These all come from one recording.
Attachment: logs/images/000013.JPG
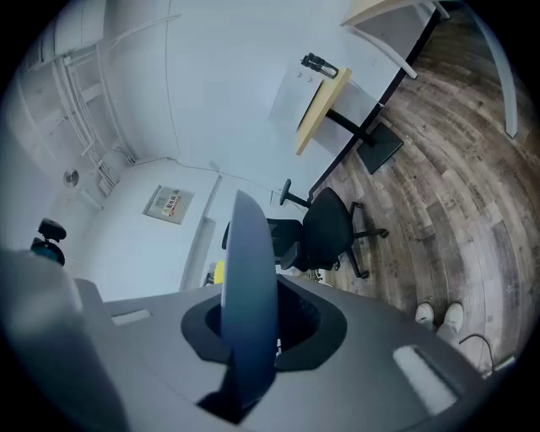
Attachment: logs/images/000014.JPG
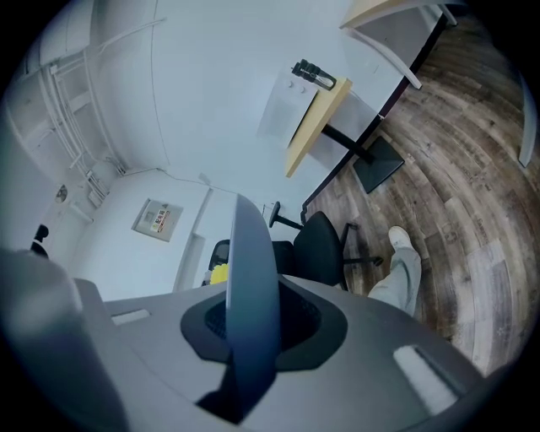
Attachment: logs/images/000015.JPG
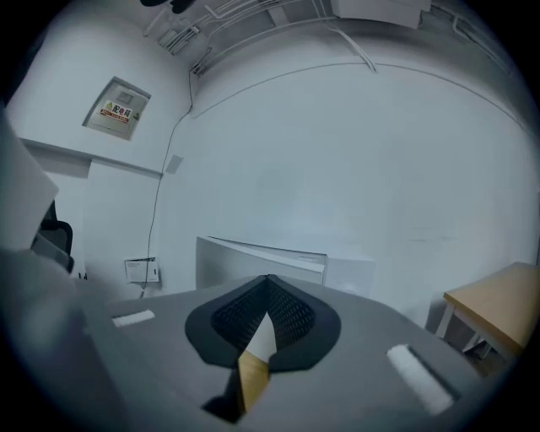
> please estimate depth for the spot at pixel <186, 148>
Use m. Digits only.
1.055
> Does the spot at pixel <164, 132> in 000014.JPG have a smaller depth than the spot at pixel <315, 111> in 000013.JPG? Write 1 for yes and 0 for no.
0
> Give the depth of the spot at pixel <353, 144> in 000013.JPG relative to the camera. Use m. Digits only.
1.149
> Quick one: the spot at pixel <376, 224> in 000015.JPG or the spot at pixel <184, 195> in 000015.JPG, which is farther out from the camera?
spot at pixel <184, 195> in 000015.JPG
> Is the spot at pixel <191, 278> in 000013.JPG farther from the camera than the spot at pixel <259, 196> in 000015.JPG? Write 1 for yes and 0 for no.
1
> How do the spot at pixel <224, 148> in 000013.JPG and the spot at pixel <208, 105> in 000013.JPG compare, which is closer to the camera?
spot at pixel <208, 105> in 000013.JPG
